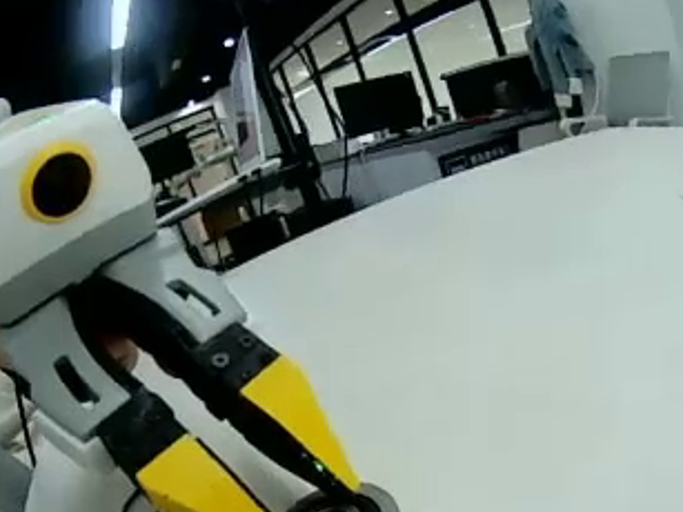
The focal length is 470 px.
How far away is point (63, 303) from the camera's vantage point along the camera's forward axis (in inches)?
6.09

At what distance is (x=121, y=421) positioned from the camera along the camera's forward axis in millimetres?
127

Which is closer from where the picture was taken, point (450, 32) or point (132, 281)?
point (132, 281)

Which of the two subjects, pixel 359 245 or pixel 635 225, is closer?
pixel 635 225

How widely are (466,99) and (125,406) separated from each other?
3.159 meters

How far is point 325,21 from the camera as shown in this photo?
4.395 meters

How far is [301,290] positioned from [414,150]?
6.072 ft

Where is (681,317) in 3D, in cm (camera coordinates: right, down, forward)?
(16.8, 1.9, 18.9)

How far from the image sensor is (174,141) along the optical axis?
10.532 ft

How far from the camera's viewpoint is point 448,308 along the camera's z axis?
0.941 ft

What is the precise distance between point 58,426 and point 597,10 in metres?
2.532

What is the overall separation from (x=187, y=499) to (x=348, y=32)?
489.9 cm

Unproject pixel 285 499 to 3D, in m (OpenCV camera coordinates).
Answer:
(-0.022, 0.093, 0.164)

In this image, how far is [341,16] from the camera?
432.9 centimetres

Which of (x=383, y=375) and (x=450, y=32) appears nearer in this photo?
(x=383, y=375)

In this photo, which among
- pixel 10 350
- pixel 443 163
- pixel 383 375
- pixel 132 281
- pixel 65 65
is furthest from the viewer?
pixel 65 65

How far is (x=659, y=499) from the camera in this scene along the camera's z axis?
0.336 ft

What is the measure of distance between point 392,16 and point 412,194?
3850 millimetres

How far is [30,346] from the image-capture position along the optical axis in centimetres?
14.0

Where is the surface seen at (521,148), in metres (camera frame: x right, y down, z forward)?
(0.879, -0.579, 2.211)

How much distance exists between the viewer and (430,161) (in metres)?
2.126

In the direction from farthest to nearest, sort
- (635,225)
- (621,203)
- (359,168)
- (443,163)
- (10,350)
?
(359,168)
(443,163)
(621,203)
(635,225)
(10,350)

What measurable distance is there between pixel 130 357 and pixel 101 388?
0.271 feet
